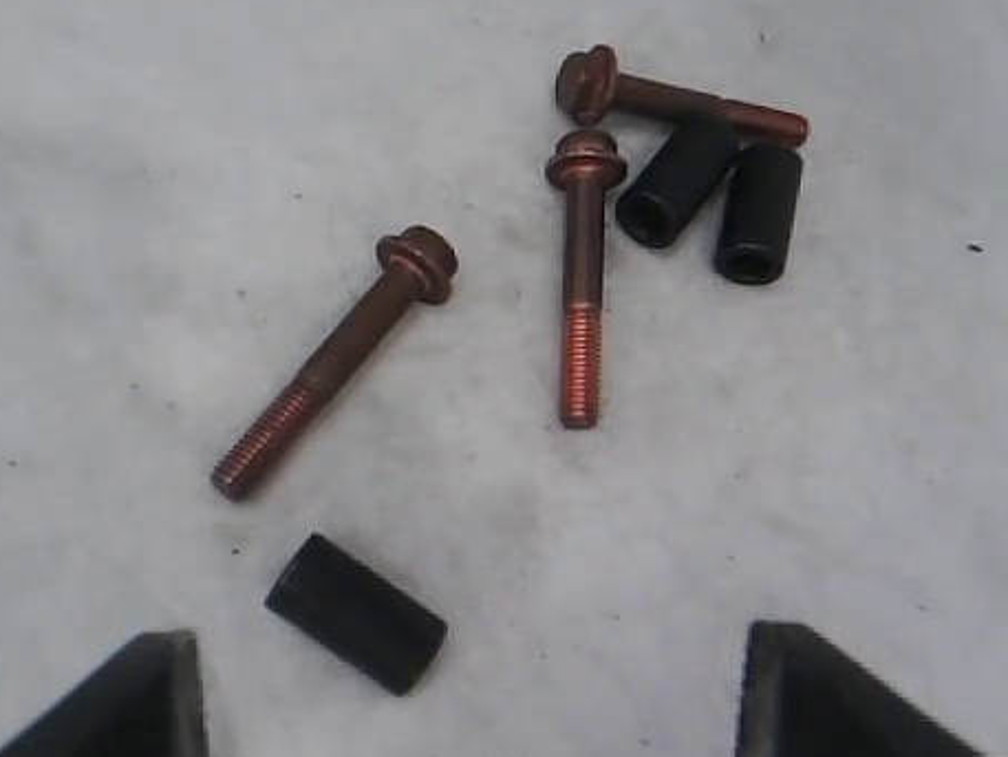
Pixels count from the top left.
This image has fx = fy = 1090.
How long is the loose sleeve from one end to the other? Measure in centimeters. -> Along its longest axis, the loose sleeve measures 3.3 cm.
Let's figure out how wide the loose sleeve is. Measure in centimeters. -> Measured across, the loose sleeve comes to 1.7 cm.
